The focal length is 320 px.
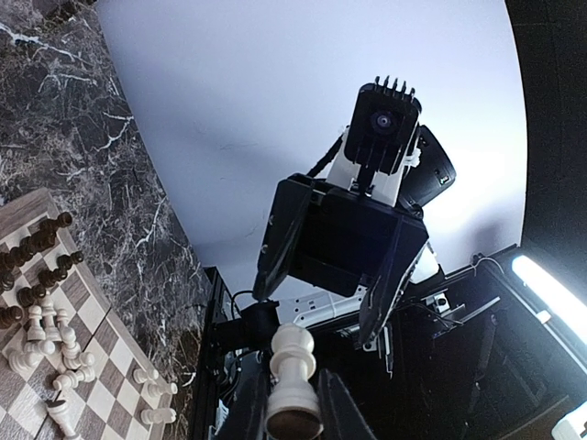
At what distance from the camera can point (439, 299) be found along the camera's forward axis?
2.834 feet

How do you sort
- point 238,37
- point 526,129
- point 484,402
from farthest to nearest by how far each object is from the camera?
point 484,402 > point 526,129 > point 238,37

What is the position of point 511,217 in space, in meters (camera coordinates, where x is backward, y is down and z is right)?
(-0.804, -0.012, 0.700)

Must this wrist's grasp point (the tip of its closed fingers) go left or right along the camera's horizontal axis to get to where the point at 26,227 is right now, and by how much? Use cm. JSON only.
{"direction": "left", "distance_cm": 22.3}

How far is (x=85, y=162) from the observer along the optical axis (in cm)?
35.6

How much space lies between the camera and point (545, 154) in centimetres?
179.2

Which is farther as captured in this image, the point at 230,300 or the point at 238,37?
the point at 230,300

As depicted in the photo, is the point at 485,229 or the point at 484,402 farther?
the point at 484,402

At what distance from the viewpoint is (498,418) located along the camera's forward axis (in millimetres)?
2806

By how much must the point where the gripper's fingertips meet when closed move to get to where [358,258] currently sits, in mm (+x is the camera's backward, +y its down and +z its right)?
(-117, -29, 47)

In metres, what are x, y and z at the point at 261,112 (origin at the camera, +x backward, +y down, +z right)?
(-0.641, -0.231, -0.050)

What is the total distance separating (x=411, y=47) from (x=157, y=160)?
0.630 metres

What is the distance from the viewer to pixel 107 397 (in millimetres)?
230

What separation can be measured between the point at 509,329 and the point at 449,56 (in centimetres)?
358.8

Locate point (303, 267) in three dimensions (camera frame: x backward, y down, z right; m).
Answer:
(-0.216, 0.032, 0.012)

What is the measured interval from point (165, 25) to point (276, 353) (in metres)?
0.683

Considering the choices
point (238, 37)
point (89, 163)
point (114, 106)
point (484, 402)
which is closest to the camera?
point (89, 163)

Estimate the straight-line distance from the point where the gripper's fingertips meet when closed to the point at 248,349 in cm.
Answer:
58.3

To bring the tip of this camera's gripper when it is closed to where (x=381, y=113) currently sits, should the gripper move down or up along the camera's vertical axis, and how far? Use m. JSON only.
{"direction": "up", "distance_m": 0.113}

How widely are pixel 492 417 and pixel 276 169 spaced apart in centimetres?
444.4

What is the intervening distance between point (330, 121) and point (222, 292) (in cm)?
47.7

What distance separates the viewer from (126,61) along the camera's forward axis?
0.560 meters

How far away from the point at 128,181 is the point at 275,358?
0.458 metres

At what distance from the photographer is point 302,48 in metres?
0.592

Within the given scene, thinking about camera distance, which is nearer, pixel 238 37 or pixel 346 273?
pixel 346 273

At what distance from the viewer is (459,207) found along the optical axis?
77.3cm

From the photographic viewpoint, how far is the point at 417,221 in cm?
20.1
